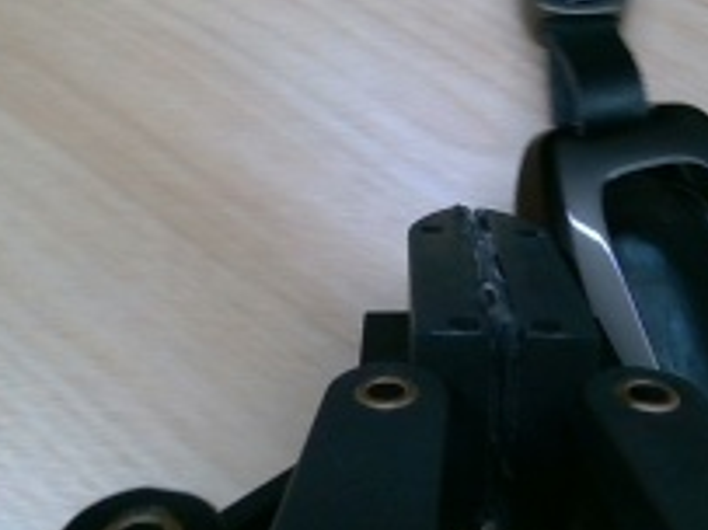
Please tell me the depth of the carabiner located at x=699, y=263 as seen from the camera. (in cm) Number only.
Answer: 9
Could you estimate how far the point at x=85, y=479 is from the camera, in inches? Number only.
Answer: 4
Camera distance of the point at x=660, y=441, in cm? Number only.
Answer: 6
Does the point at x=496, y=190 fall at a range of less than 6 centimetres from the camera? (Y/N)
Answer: N.
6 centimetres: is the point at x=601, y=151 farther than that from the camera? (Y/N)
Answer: Y.
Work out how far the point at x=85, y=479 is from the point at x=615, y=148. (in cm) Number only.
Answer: 9
